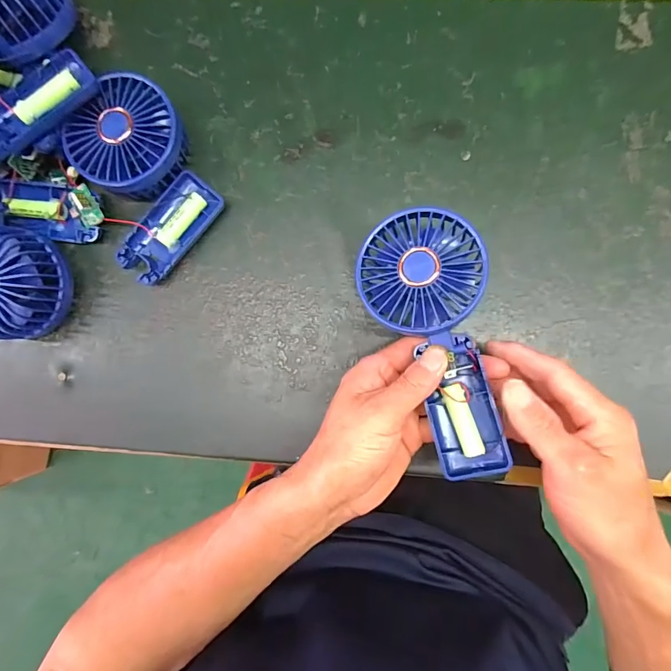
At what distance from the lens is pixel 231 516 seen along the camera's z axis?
0.29 m

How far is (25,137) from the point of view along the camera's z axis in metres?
0.30

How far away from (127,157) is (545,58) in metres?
0.34

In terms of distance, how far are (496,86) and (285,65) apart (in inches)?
7.00

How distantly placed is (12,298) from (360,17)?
36.4cm

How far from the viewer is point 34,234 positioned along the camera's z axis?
0.34 metres

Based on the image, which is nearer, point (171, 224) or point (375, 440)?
point (375, 440)

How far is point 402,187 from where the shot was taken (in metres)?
0.34

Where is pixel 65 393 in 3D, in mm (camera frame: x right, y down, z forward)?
(-222, 47, 340)

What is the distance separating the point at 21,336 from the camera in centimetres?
32.5

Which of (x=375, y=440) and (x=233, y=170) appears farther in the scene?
(x=233, y=170)

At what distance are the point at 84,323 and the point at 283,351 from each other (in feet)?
0.56

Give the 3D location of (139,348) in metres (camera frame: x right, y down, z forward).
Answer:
(-0.161, 0.011, 0.340)

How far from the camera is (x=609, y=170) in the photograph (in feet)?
1.09

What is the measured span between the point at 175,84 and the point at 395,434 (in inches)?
13.55

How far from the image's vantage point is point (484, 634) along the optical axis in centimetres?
29.4

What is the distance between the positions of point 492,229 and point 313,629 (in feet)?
1.07

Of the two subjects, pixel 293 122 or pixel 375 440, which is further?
pixel 293 122

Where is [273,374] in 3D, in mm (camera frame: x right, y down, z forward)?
(-50, 32, 336)

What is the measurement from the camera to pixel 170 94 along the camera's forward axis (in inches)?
14.01

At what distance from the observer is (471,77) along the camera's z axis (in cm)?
34.1
